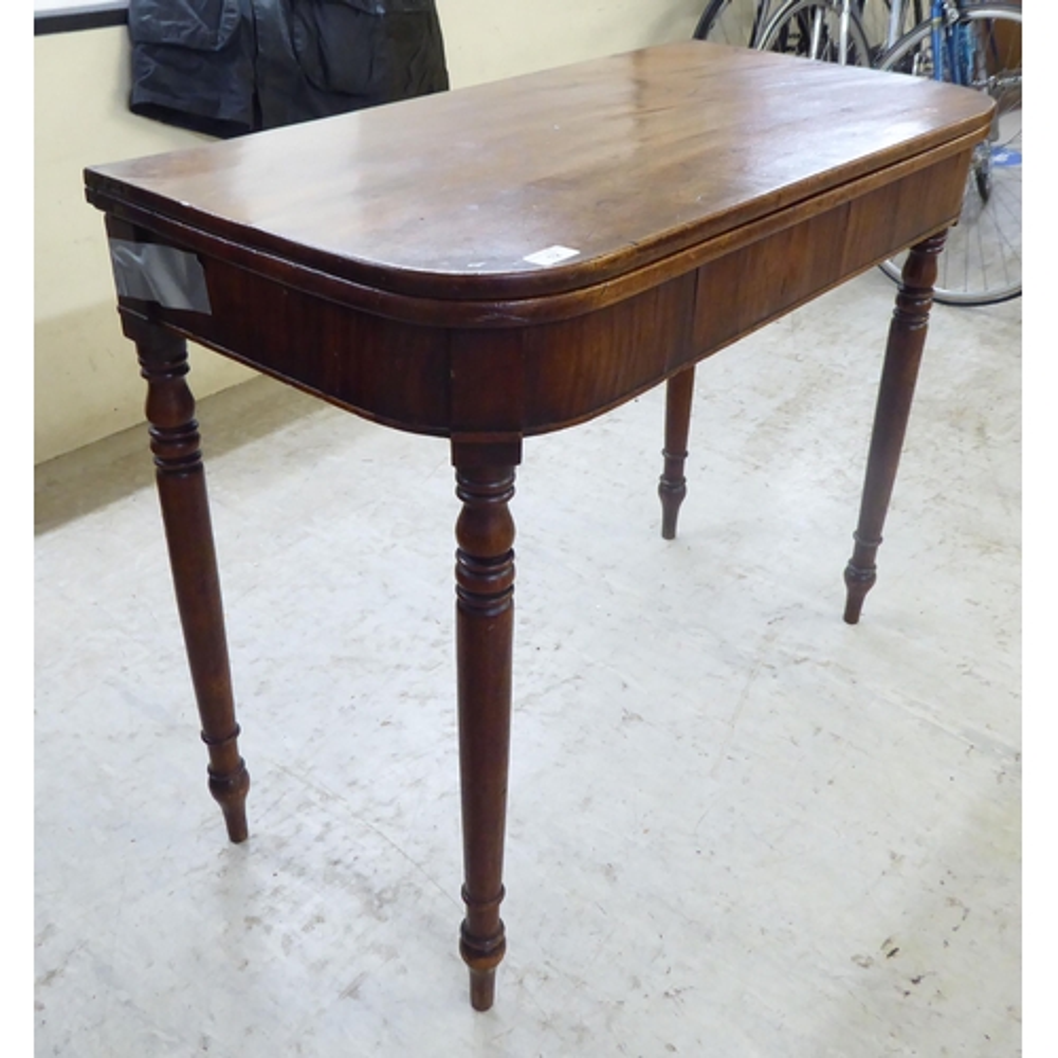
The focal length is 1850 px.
| the bicycle wheel near x=993, y=159 depth (from camera) | 4.31m |
| further back: the table apron near x=546, y=350 or the table top near x=549, y=168 | The table top |
| depth at pixel x=530, y=874 | 2.18m |
| est. distance the table apron near x=546, y=350 to the table top near x=549, y=168 | 0.34m |
| pixel x=170, y=269 z-depth | 1.83m |
| point-to-point distance pixel x=530, y=874–pixel x=170, y=269 | 0.83m |
| depth reading for pixel x=680, y=204 | 1.79m |
| point-to-point distance pixel x=680, y=204–the bicycle wheel near x=993, y=159 | 2.74m |
